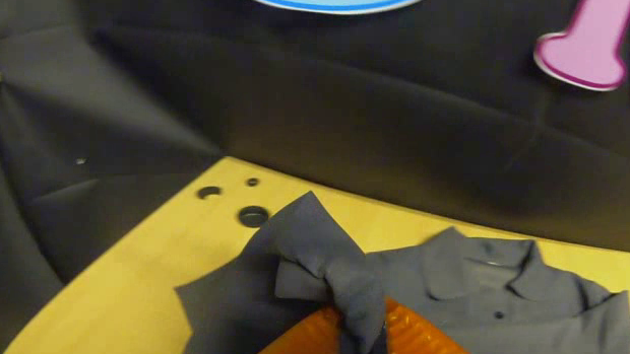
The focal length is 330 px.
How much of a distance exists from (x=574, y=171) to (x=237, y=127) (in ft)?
1.67

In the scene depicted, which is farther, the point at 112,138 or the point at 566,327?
the point at 112,138

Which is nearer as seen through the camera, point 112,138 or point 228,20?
point 228,20

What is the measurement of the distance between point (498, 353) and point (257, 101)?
485 millimetres

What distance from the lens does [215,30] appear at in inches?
14.72

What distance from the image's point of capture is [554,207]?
39.4cm

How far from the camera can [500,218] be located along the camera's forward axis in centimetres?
45.3

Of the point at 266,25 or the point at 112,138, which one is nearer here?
the point at 266,25

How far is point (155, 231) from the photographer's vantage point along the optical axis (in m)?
0.44

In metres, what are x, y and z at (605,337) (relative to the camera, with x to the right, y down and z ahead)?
(0.369, 0.262, 0.249)

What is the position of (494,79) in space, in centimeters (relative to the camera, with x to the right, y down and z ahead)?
(19.6, -12.2, 30.4)

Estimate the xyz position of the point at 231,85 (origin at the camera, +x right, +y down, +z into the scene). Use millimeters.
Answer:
(-123, -144, 437)

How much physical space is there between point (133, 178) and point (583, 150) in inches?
29.70

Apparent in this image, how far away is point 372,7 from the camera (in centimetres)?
29.4

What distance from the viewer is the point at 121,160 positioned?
550 millimetres

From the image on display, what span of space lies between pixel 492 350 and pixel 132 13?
2.343 feet

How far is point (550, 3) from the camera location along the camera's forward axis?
0.22 m

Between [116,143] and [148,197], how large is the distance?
143mm

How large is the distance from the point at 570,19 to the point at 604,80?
0.303 feet

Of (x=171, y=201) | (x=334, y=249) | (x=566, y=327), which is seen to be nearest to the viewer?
(x=334, y=249)

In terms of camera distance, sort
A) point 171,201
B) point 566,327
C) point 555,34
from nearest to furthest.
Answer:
point 555,34
point 566,327
point 171,201

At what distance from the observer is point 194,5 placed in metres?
0.35

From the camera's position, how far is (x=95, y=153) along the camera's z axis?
0.52m
